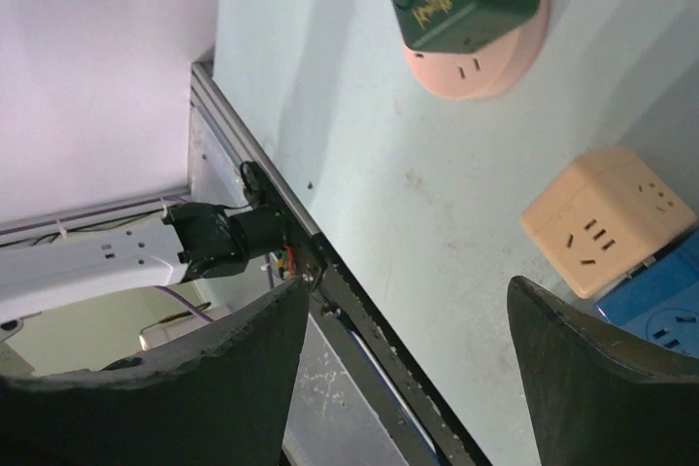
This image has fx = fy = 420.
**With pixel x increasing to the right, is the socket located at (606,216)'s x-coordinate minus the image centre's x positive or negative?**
positive

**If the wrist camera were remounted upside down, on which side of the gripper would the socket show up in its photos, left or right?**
left

